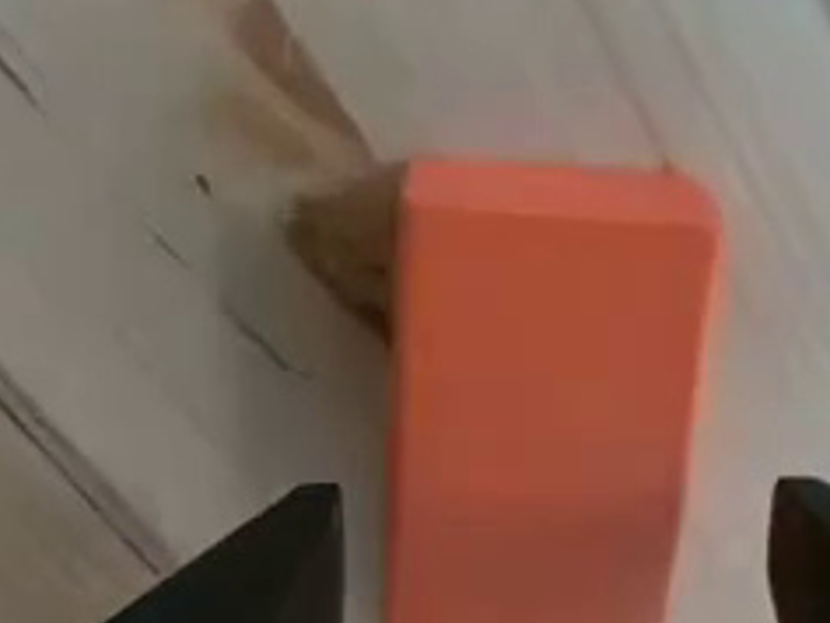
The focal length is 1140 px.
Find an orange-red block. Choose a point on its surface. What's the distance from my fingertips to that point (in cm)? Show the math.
Where the fingertips would meet: at (571, 526), depth ≈ 10.9 cm
Orange-red block: at (541, 446), depth ≈ 10.9 cm
Ahead = object depth - fingertip depth = 10.9 - 10.9 = 0.0 cm
Right of the fingertips ≈ -0.3 cm
Down from the fingertips ≈ -0.8 cm
Straight-line distance = √(ahead² + right² + down²) = √(0.0² + (-0.3)² + (-0.8)²) = 0.9 cm
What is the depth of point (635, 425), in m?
0.107
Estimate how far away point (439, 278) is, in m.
0.103
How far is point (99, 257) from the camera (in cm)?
12.0
